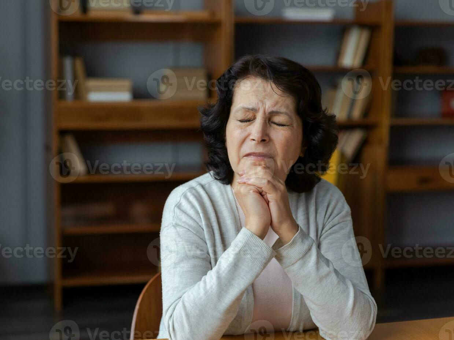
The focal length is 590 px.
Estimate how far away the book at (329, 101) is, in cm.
408.6
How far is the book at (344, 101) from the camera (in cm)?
401.2
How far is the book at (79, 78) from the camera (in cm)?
362.9
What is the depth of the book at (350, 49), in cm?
399.4
